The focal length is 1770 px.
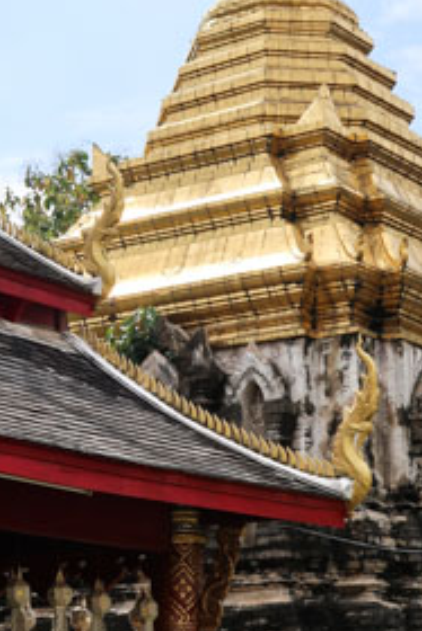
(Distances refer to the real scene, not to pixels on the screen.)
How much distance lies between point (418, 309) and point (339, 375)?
150cm

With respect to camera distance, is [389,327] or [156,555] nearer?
[156,555]

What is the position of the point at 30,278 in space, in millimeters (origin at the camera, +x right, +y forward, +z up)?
(-997, 9735, 206)

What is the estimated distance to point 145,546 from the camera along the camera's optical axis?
1005 cm

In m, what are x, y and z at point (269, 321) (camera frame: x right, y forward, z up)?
(0.70, 21.22, -0.07)

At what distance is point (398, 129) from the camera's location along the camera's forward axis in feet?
80.1

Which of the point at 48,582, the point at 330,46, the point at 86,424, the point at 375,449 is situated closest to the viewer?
the point at 86,424

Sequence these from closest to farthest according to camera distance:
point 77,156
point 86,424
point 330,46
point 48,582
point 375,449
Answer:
point 86,424 → point 48,582 → point 375,449 → point 330,46 → point 77,156

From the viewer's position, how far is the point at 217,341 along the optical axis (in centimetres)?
2155

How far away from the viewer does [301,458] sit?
1076cm

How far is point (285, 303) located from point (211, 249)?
166 centimetres

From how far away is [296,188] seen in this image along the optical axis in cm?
2214

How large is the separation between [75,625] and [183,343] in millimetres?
11024

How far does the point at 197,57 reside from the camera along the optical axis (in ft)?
83.0

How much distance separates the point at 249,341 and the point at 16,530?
12073 millimetres

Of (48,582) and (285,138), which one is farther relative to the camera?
(285,138)

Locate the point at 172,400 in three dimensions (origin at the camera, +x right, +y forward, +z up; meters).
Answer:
(-0.24, 10.97, -0.53)

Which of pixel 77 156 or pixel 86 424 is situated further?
pixel 77 156

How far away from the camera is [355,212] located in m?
22.1

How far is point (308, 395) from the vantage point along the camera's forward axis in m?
20.8

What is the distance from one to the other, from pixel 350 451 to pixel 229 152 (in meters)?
12.9

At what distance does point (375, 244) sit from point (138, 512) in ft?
38.9

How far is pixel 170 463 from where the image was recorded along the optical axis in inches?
369
